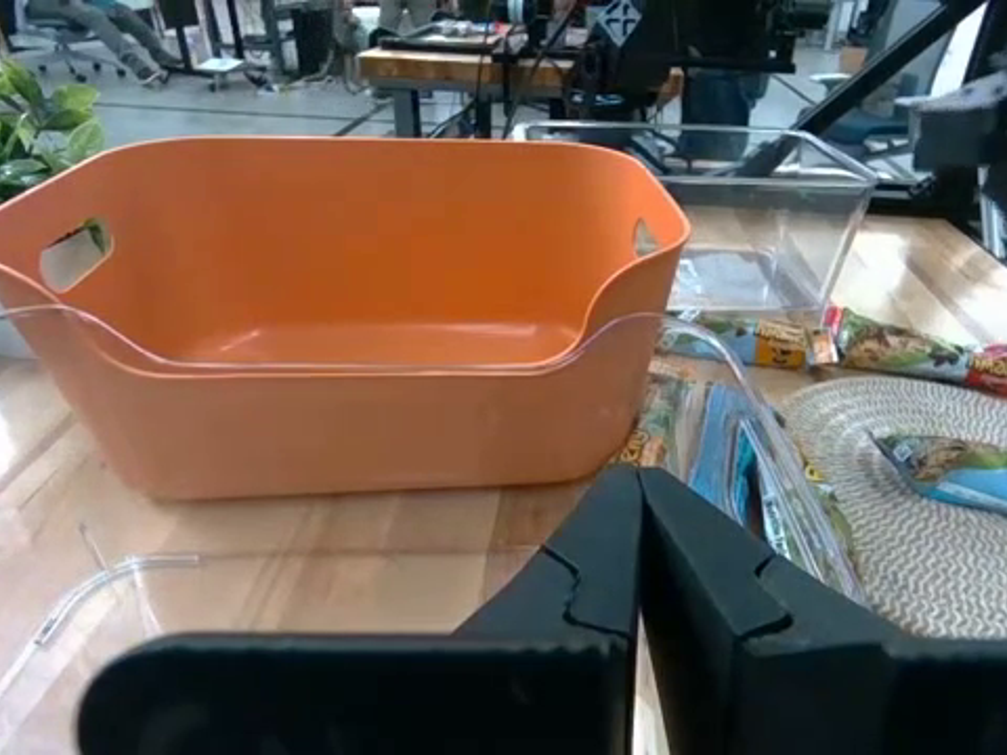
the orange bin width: 0.232 m
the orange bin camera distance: 0.441 m
